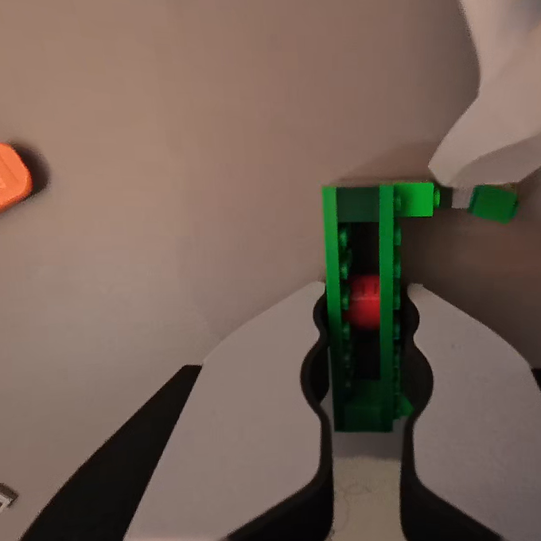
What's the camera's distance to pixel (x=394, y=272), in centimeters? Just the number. 11
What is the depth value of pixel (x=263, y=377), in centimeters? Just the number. 9
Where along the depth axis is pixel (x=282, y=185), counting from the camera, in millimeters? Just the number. 142
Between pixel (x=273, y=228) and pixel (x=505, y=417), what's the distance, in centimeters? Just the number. 9
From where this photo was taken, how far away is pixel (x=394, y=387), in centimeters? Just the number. 12
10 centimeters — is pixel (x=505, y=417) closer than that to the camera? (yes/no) Yes.
